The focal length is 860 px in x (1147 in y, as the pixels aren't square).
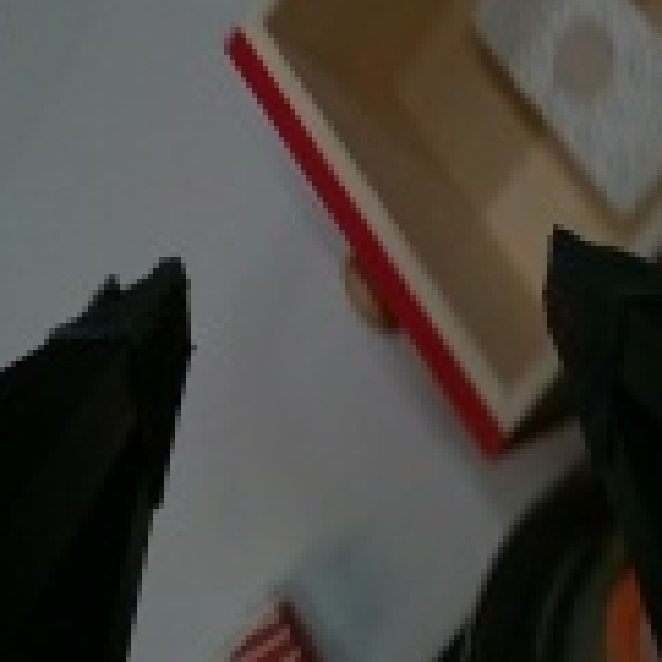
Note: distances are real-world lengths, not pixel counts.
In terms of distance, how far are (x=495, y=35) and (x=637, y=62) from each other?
0.151 ft

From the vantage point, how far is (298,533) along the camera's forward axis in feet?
1.038

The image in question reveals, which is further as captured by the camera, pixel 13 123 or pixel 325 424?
pixel 13 123

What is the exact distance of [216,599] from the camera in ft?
1.083

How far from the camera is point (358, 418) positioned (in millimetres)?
308

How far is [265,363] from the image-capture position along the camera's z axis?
1.073ft

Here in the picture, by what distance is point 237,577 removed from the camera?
0.327 meters

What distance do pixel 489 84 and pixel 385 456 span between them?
10.3 cm

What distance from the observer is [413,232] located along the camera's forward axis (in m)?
0.227

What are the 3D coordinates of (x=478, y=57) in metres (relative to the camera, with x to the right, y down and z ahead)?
(0.051, -0.071, 0.293)

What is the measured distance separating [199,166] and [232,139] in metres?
0.017

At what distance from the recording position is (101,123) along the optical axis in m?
0.373

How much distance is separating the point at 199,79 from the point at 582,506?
0.197 metres

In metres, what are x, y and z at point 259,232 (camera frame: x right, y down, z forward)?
(-0.027, -0.029, 0.332)

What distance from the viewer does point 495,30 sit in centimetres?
27.8

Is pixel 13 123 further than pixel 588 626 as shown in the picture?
Yes

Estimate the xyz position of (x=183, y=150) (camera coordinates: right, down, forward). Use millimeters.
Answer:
(-61, -56, 351)

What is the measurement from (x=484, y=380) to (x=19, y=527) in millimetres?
142

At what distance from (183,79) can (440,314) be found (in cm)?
18.4

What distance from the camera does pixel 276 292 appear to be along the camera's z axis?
1.073ft

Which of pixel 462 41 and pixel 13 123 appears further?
pixel 13 123
